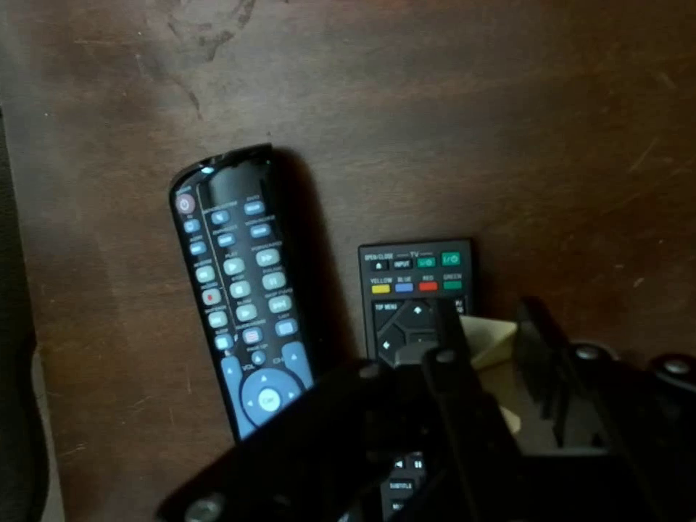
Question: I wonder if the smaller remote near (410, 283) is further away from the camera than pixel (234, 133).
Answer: No

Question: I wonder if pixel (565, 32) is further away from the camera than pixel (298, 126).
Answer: No

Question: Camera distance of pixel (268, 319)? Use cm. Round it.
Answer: 21 cm

